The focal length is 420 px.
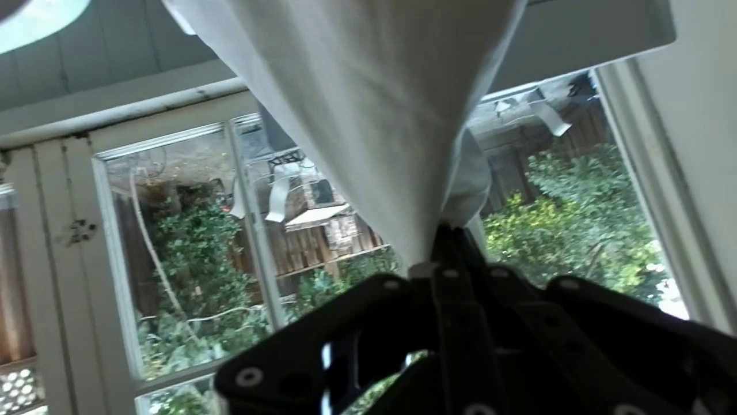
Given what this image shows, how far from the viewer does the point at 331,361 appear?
96 mm

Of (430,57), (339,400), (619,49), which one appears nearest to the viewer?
(339,400)

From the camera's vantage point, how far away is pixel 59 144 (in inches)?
31.62

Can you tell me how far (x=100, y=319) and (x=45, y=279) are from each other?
127mm

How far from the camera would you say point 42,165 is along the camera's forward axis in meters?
0.80

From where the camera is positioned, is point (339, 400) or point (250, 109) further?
point (250, 109)

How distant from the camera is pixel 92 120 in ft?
2.52

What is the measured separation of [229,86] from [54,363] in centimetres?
59.7

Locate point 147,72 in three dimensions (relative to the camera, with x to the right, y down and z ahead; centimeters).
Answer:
(-41.8, -25.4, 79.0)

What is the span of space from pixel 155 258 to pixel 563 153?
37.34 inches

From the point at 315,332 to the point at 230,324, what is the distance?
0.79 metres

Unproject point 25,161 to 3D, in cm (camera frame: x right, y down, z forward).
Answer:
(-65.3, -9.0, 79.8)

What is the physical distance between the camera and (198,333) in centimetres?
82.1

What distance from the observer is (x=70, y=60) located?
794 millimetres

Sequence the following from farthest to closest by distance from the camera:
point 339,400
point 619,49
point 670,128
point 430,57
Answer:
point 670,128 → point 619,49 → point 430,57 → point 339,400

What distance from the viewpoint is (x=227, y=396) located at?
7.9 centimetres

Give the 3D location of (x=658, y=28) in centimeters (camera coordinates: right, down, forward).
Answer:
(34.9, -22.0, 51.4)

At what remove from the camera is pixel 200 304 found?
0.82 meters

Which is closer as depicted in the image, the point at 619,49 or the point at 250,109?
the point at 619,49

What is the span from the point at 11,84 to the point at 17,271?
1.165 feet

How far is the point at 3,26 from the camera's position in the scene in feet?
1.70

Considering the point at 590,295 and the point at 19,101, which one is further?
the point at 19,101

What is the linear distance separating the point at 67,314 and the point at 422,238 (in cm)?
87.2
